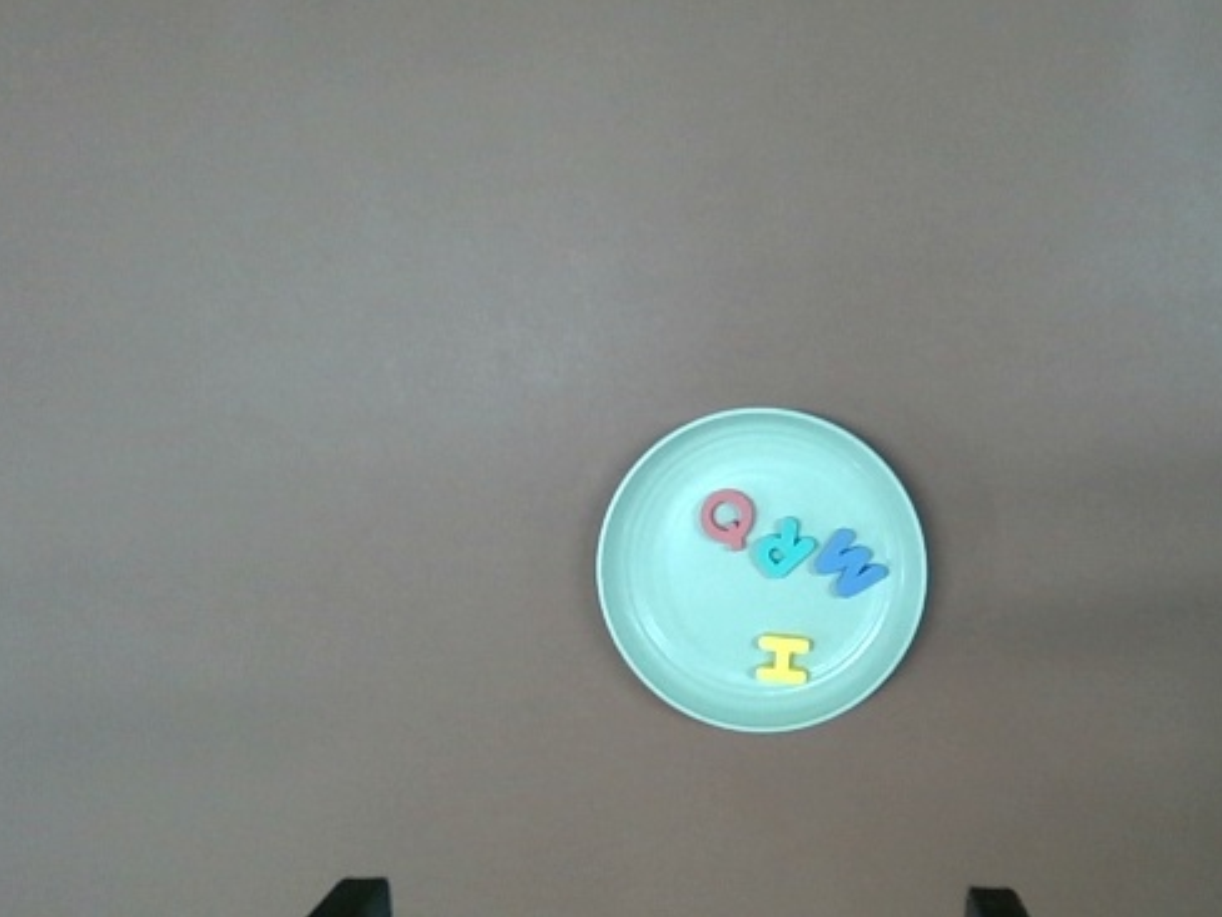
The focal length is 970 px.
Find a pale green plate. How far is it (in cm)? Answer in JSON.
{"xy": [687, 602], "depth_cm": 61.6}
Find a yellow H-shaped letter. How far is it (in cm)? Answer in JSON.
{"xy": [780, 645], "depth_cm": 61.2}
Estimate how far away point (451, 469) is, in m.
0.61
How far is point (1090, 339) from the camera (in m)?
0.57
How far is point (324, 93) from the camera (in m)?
0.58
